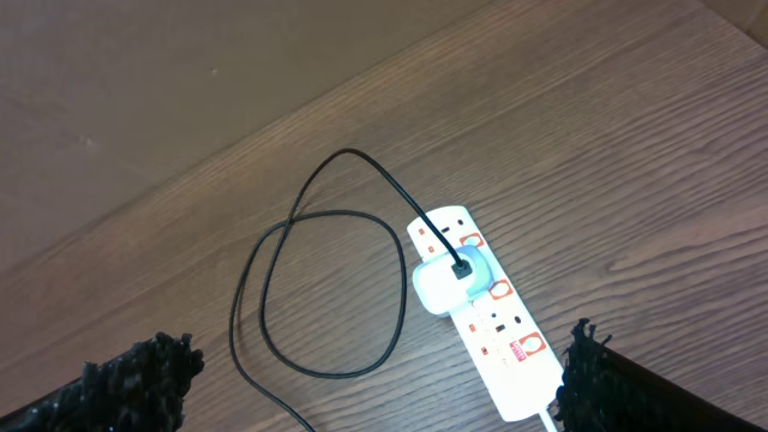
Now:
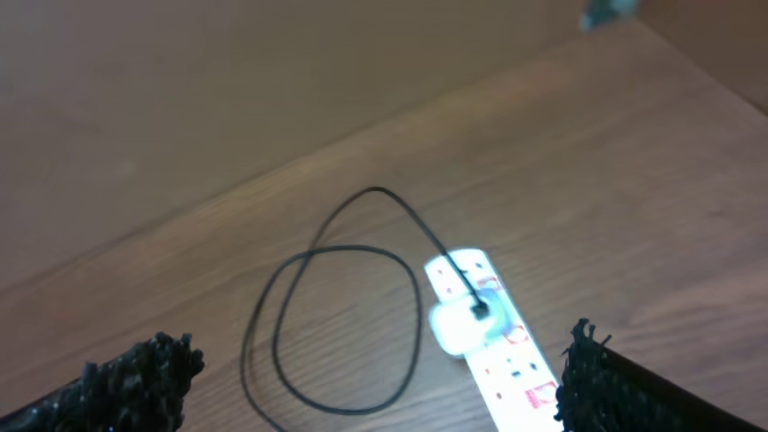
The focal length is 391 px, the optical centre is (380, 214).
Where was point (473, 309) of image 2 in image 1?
[455, 267]
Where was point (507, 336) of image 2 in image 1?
[490, 291]
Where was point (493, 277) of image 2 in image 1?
[475, 233]
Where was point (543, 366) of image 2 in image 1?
[527, 318]
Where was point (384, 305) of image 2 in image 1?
[368, 268]
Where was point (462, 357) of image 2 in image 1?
[447, 314]
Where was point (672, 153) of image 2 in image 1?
[658, 88]
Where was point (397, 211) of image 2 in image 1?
[376, 171]
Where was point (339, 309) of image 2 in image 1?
[322, 275]
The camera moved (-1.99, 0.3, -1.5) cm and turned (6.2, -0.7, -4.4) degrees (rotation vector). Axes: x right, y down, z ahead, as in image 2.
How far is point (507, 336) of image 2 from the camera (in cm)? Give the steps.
Same point in image 1: (490, 291)
Lens distortion: small
Corrected for the turn = (490, 291) rotated by (-6.2, 0.7, 4.4) degrees = (490, 345)
Shift in x = 490 - 507 = -17 px
Pixels from centre = 490 - 380 = 110 px
Depth = (focal length * move right - pixels from centre * move ahead) / shift = (391 * (-1.99) - 110 * (-1.5)) / (-17) = (-778.09 - (-165)) / (-17) = -613.09 / (-17) = 36.1 cm
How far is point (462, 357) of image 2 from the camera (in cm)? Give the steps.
Same point in image 1: (447, 314)
Lens distortion: small
Corrected for the turn = (447, 314) rotated by (-6.2, 0.7, 4.4) degrees = (445, 366)
Shift in x = 445 - 462 = -17 px
Pixels from centre = 445 - 380 = 65 px
Depth = (focal length * move right - pixels from centre * move ahead) / shift = (391 * (-1.99) - 65 * (-1.5)) / (-17) = (-778.09 - (-97.5)) / (-17) = -680.59 / (-17) = 40.0 cm
